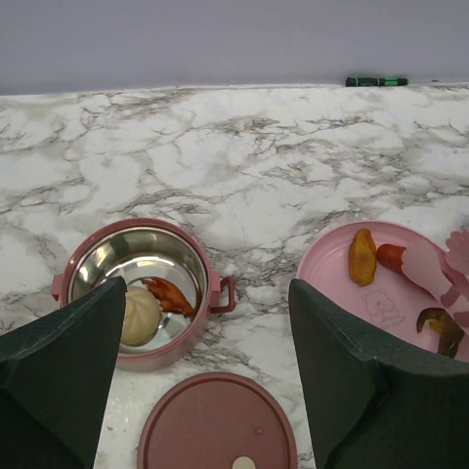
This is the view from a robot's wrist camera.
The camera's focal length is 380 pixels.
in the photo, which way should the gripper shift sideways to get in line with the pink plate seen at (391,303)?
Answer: Right.
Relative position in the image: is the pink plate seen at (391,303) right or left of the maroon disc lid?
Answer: Right.
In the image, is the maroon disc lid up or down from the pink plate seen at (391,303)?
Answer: Down.
